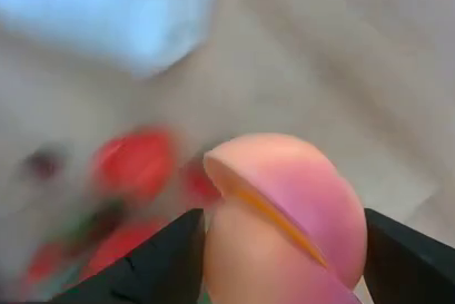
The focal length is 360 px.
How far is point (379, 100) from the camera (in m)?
0.20
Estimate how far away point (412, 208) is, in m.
0.21
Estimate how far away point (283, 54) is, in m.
0.20
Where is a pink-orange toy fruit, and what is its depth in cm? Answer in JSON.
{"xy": [285, 243], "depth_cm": 8.8}
